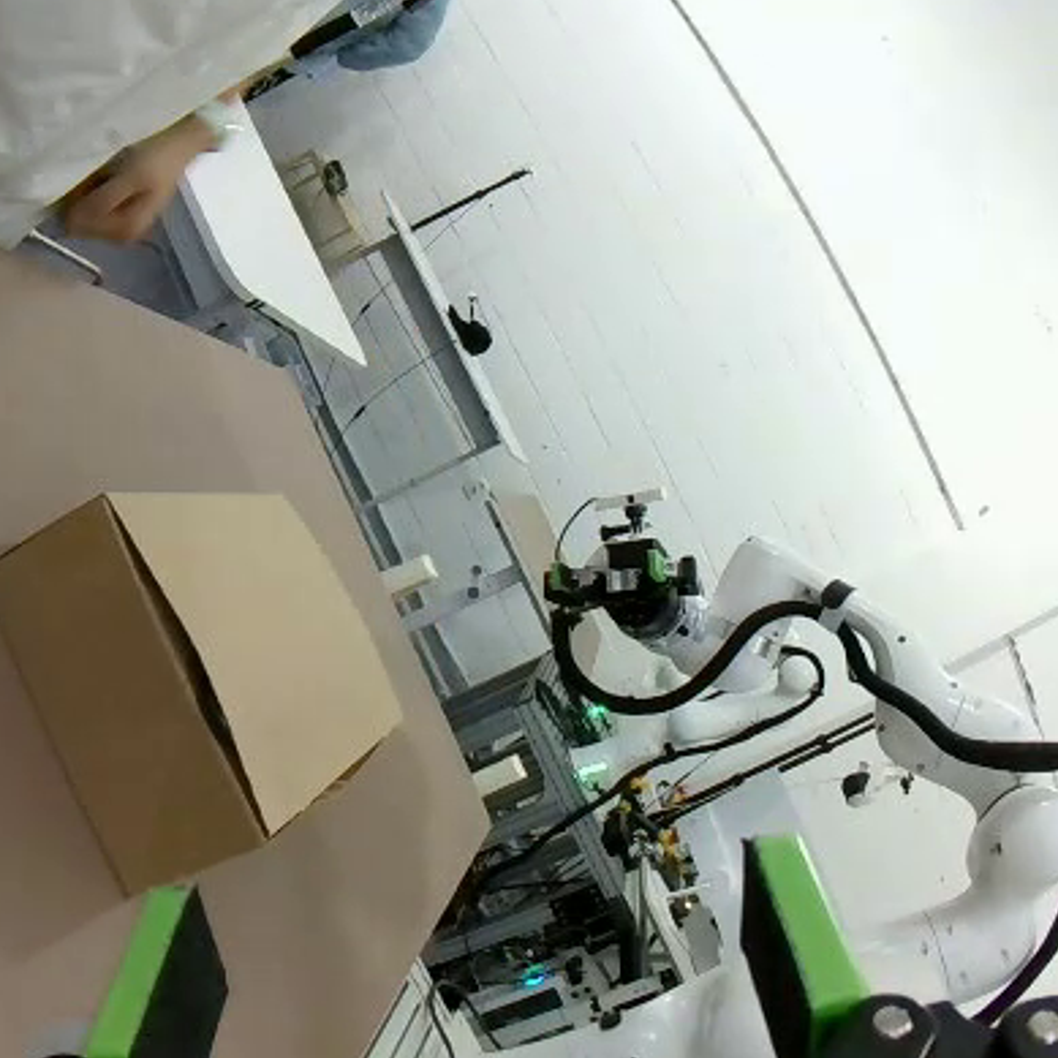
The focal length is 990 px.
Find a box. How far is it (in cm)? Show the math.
Position in the image: (189, 640)
Opposite edges: (114, 496), (279, 827)
Apparent size = sqrt((279 - 114)^2 + (827 - 496)^2) = 370 px
Actual size: about 17.3 cm
Depth = focal length * actual size / apparent size = 990 * 17.3 / 370 = 46.3 cm
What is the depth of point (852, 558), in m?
4.073
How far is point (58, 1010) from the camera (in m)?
0.371
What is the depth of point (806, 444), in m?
4.050
